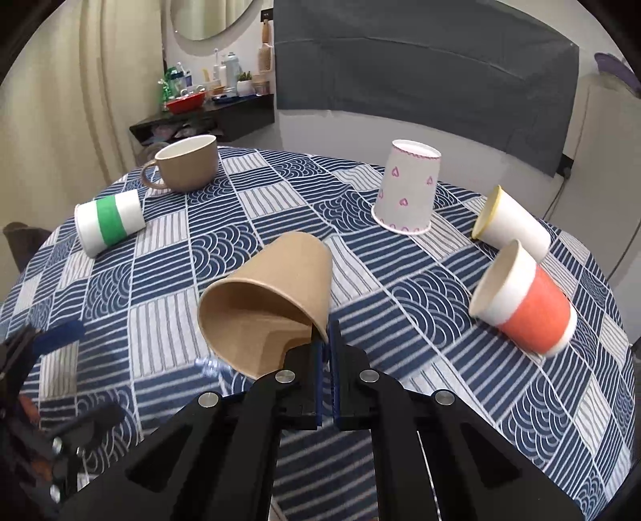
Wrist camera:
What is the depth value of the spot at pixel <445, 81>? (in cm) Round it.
56 cm
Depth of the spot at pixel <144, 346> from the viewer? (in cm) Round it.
16 cm
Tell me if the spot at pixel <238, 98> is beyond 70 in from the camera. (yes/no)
No
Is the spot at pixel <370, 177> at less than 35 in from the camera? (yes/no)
Yes
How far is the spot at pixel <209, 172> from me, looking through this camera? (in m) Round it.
0.32 m
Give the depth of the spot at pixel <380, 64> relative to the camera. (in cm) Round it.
61 cm
